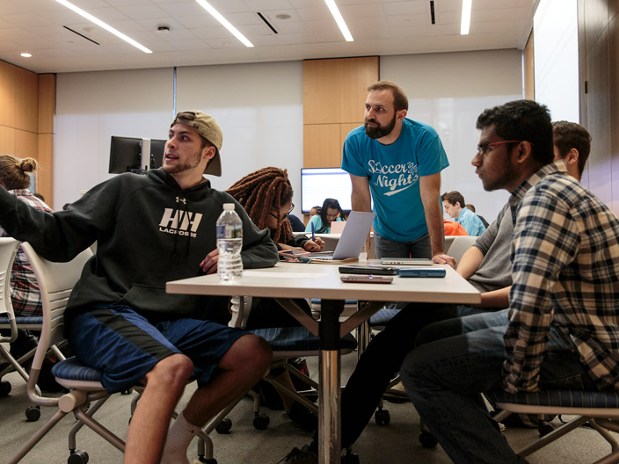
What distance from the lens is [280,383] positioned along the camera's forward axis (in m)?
2.10

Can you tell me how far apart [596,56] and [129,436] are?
15.7 feet

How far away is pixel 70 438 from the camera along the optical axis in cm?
202

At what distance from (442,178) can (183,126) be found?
6.87 meters

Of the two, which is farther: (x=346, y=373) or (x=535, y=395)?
(x=346, y=373)

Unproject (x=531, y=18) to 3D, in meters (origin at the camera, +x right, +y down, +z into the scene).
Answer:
(2.77, -2.66, 7.22)

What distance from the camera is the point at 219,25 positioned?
291 inches

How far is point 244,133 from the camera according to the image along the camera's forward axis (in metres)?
9.21

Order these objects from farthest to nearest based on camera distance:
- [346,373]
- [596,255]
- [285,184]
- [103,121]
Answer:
1. [103,121]
2. [346,373]
3. [285,184]
4. [596,255]

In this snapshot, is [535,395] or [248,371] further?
[248,371]

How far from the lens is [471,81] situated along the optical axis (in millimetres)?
8569

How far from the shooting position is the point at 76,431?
6.57 ft

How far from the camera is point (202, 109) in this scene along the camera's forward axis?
9292 millimetres

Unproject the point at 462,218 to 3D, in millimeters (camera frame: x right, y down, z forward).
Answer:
(1549, -138, 5836)

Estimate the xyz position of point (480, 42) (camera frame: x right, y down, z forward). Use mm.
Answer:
(2425, -2689, 8202)

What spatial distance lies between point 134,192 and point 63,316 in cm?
45

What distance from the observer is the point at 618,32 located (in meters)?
4.18

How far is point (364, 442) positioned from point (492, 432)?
110cm

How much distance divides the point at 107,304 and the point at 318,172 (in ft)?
23.7

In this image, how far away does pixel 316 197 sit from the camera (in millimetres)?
8814

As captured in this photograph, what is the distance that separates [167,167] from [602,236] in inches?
53.6

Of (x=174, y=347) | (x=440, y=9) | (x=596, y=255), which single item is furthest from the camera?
(x=440, y=9)

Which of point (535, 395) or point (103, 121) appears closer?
point (535, 395)
